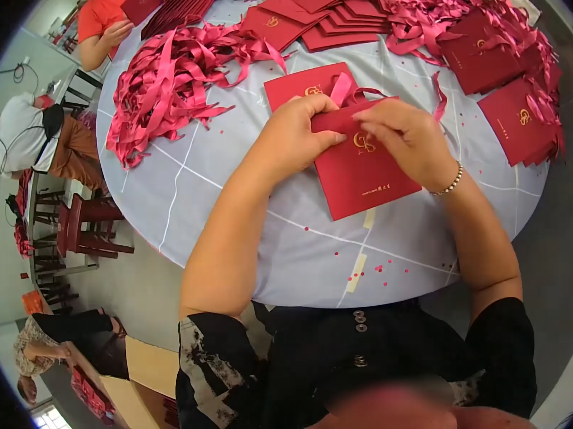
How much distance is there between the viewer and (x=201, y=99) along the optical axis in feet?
1.084

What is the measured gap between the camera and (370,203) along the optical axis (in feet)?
0.933

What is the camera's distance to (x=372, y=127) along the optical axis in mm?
217

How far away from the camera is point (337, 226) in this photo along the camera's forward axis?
0.293 meters

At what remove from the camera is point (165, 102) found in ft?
0.952

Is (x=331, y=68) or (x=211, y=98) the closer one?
(x=331, y=68)

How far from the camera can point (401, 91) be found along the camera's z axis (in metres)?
0.272

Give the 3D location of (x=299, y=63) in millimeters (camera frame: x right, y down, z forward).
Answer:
(17, -259, 312)

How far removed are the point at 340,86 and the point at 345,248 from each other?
0.226 metres

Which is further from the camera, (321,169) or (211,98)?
(211,98)

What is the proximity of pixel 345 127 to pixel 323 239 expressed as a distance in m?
0.150

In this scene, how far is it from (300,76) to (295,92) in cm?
3.4

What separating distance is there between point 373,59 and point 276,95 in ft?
0.591

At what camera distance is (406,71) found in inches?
11.11

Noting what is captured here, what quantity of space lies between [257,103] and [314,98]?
14.0 centimetres

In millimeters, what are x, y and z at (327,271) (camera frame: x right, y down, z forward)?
(55, 79, 293)

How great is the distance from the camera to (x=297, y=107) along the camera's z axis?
20.5 cm

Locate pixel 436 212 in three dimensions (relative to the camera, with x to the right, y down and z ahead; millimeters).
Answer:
(222, -3, 273)

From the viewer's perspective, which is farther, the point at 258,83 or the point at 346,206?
the point at 258,83

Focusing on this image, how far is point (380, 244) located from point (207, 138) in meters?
0.313

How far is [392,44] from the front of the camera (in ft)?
0.915
